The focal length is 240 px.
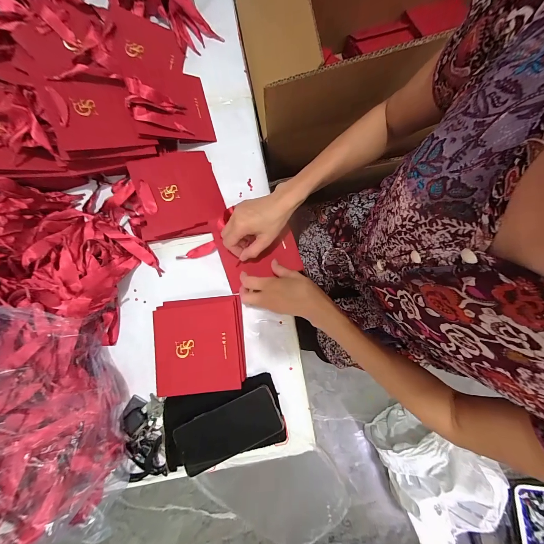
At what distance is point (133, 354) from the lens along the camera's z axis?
435 mm

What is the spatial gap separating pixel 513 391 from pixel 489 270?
4.18 inches

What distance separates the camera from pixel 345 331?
0.348m

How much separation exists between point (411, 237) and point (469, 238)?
5.0 centimetres

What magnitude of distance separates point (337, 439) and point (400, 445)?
30.9cm

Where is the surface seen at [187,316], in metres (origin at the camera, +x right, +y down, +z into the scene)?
(-0.143, 0.074, 0.407)

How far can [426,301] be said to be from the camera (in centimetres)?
22.8

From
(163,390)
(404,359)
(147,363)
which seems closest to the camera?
(404,359)

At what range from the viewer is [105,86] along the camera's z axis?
404mm

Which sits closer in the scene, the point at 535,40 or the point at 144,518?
the point at 535,40

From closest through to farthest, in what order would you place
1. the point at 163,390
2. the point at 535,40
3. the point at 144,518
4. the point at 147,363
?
1. the point at 535,40
2. the point at 163,390
3. the point at 147,363
4. the point at 144,518

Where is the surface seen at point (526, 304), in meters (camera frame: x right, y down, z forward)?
(0.169, 0.021, 0.160)

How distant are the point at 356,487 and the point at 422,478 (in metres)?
0.344

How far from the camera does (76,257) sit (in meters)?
0.392

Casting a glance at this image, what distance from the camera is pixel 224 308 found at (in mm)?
405

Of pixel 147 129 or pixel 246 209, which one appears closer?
pixel 246 209

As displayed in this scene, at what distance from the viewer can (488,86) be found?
0.559 feet

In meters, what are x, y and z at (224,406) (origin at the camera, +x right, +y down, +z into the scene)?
(-0.078, 0.220, 0.397)

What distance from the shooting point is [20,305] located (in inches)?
14.32

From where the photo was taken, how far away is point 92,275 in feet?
1.287

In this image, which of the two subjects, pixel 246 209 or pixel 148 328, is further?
pixel 148 328

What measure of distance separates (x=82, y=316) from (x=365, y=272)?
0.436m

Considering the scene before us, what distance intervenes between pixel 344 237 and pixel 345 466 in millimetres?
1253
